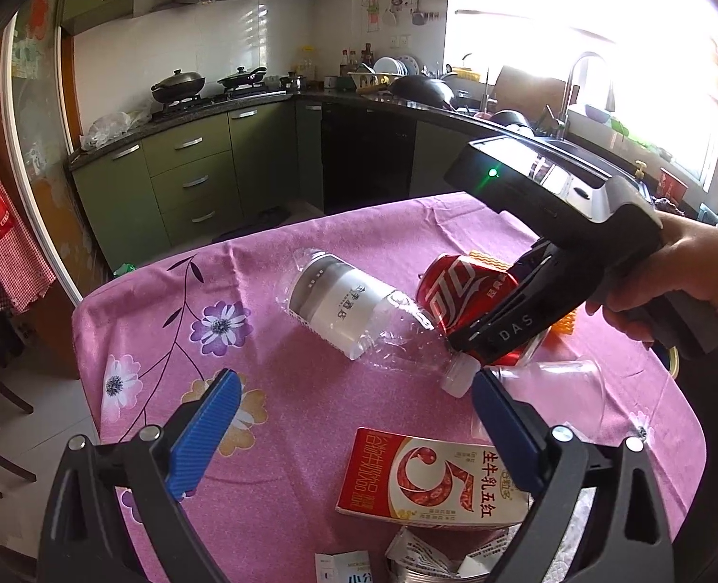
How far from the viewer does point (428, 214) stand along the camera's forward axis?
14.93 inches

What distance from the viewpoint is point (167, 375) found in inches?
8.21

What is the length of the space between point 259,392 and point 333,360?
64 millimetres

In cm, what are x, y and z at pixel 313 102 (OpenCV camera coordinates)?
(-22.5, -94.9, 124.3)

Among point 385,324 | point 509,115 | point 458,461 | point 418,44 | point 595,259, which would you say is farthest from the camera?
point 418,44

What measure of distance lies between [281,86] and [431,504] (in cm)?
196.5

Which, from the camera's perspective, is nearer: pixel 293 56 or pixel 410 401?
pixel 410 401

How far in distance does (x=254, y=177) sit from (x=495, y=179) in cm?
162.7

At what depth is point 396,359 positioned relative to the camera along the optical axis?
0.726 feet

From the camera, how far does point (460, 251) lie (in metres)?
0.349

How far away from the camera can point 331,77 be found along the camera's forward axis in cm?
151.4

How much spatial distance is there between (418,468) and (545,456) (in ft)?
0.314

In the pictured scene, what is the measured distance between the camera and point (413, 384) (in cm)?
21.8

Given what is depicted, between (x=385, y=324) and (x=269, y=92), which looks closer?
(x=385, y=324)

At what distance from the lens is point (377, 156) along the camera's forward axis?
1113 millimetres

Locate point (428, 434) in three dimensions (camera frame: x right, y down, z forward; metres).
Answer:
(0.050, 0.101, 0.187)

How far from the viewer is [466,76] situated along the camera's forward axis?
1.068 m

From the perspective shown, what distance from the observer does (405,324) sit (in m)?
0.209

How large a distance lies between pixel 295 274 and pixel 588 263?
201 mm

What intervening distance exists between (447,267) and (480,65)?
1.435m

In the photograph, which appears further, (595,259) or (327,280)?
(327,280)

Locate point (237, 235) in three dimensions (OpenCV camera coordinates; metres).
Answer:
(-0.684, -0.320, 1.547)

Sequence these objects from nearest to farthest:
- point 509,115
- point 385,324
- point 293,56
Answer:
point 385,324
point 509,115
point 293,56
